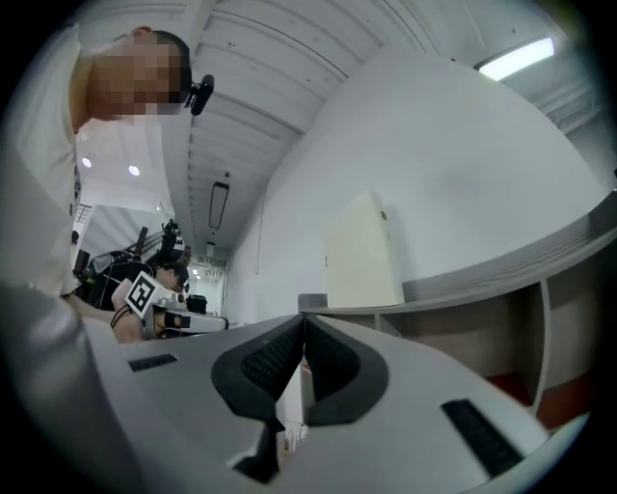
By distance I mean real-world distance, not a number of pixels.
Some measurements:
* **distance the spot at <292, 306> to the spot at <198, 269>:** 4.81 metres
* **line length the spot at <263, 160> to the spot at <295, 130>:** 0.61 metres
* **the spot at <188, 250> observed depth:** 3.66 metres
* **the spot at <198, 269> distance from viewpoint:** 4.07 metres
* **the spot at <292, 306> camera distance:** 0.81 metres
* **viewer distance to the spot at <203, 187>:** 2.04 metres
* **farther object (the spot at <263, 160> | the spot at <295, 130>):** The spot at <263, 160>
